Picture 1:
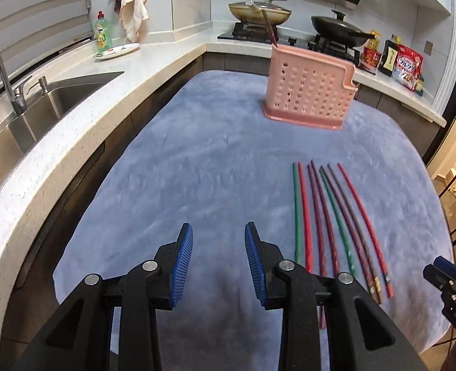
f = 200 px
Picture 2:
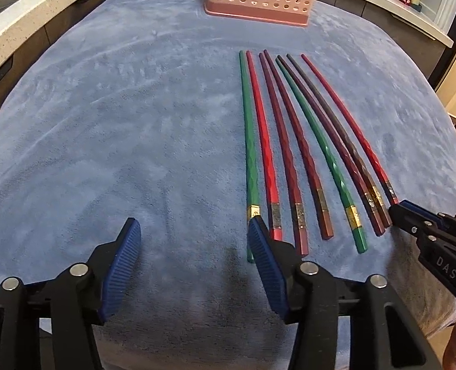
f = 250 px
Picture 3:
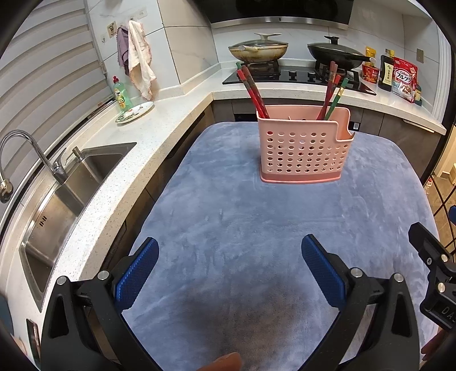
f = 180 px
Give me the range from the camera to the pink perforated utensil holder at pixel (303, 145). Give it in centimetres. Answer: 28.2 cm
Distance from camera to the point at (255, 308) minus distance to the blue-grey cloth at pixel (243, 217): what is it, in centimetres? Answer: -10.9 cm
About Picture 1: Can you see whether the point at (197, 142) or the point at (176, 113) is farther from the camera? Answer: The point at (176, 113)
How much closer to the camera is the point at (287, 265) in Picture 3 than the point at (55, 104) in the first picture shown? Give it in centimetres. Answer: 20.9 cm
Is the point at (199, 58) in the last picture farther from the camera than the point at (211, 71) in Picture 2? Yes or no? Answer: Yes
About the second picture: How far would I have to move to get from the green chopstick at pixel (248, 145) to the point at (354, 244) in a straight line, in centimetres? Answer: 12.0 cm
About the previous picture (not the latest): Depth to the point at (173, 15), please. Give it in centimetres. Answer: 31.3 cm
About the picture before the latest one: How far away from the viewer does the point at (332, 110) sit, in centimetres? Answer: 25.0 cm
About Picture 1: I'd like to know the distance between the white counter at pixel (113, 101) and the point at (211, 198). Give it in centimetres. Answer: 26.1 cm
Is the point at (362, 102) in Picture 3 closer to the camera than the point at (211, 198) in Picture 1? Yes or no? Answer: No
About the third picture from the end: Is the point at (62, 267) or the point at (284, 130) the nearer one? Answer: The point at (62, 267)
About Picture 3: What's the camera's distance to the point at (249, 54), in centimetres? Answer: 66.0 cm
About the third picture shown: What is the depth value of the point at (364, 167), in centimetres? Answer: 34.3 cm
